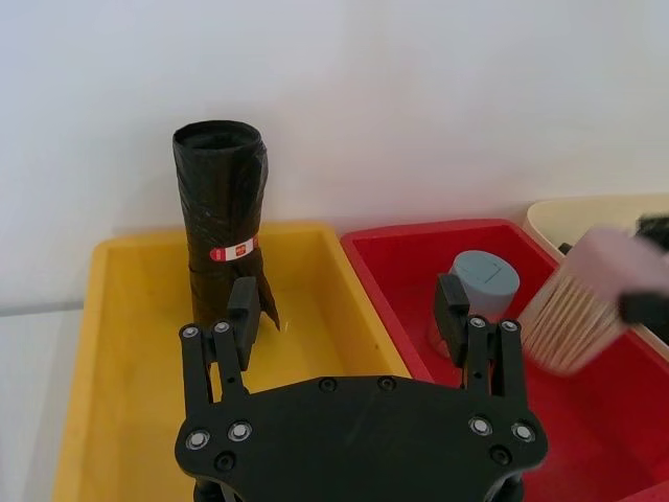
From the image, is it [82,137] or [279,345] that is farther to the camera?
[279,345]

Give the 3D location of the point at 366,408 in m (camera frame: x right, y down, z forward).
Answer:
(0.009, 0.042, 0.112)

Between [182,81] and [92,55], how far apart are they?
0.169ft

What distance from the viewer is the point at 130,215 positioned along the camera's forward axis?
317 millimetres

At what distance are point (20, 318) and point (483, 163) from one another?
417 mm

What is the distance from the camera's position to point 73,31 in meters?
0.234

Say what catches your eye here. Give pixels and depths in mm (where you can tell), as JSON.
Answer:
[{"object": "red-and-white label band", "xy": [233, 252]}, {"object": "upright black plastic roll", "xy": [223, 209], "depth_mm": 249}, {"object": "yellow plastic bin", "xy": [115, 346], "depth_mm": 283}]

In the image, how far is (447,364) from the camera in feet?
1.166

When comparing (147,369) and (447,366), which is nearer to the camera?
(147,369)

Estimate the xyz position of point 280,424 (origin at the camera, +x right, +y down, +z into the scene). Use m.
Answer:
(-0.014, 0.046, 0.109)

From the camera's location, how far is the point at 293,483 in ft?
0.313

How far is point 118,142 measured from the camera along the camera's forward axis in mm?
279

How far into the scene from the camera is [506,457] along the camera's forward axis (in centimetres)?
10.1

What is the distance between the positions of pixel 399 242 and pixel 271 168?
0.134 m

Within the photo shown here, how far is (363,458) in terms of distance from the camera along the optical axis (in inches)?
3.94

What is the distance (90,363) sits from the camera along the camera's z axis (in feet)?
0.768

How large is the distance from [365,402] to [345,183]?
248mm

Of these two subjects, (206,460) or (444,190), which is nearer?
(206,460)
